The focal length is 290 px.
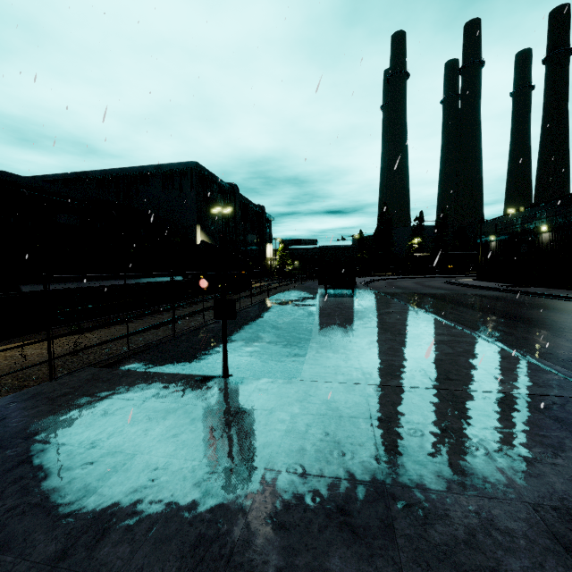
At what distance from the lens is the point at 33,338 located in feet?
32.0

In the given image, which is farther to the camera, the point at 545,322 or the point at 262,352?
the point at 545,322

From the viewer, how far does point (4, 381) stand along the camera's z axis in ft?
18.0

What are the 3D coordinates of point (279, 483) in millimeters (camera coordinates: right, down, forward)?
(-68, 2005, 2896)

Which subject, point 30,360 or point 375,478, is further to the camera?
point 30,360

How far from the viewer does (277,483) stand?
2.90m

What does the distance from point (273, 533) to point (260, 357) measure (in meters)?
5.82

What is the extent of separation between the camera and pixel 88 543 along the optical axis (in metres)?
2.29

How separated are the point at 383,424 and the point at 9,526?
4015mm

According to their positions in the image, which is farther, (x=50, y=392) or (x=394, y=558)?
(x=50, y=392)

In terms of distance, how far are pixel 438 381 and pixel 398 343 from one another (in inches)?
105

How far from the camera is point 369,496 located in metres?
2.72

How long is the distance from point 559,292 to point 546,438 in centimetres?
2523

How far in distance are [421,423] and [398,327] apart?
6.55 metres

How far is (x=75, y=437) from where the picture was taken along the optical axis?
12.3ft

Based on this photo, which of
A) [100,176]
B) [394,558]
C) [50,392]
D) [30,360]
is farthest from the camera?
[100,176]

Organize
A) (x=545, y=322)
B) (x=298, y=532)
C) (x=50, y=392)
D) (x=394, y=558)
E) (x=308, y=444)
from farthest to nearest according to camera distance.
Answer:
1. (x=545, y=322)
2. (x=50, y=392)
3. (x=308, y=444)
4. (x=298, y=532)
5. (x=394, y=558)

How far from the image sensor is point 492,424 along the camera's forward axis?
12.8 ft

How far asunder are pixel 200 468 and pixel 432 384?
4181mm

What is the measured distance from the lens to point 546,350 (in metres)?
8.07

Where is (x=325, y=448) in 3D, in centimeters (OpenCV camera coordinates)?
(48, 196, 346)

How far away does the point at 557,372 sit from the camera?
5688mm

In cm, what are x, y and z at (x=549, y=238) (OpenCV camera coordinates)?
(2401, -436, 2609)
